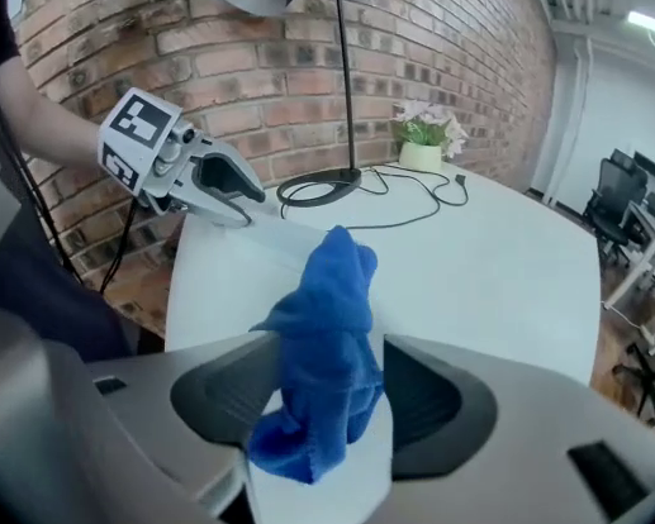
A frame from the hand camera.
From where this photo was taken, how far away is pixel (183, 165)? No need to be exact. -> 17cm.
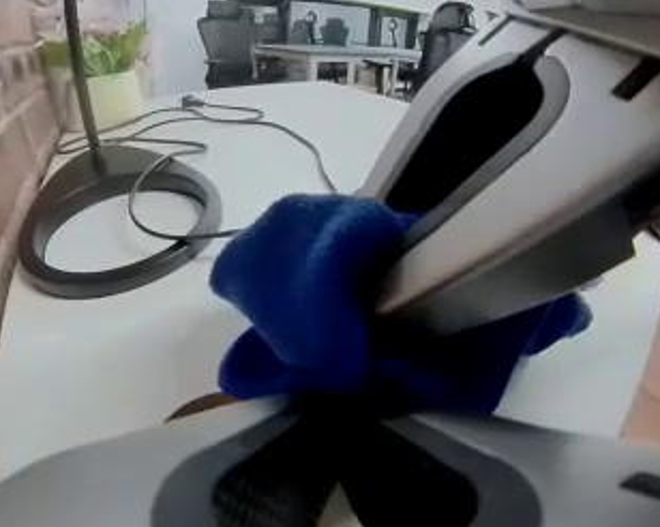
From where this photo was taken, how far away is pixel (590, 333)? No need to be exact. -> 15cm.
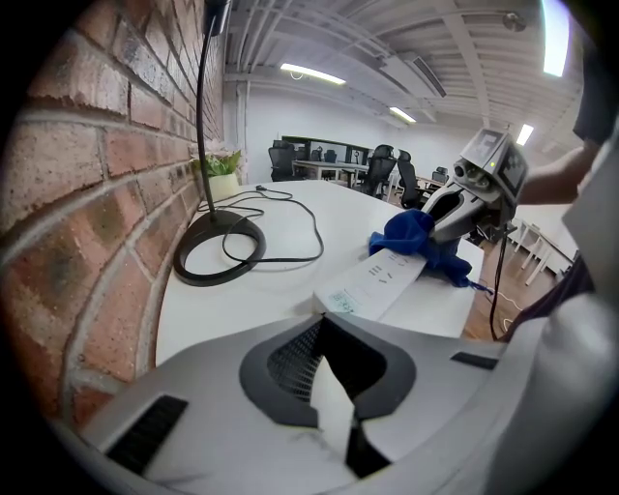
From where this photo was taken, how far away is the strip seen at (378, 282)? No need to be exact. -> 14cm.
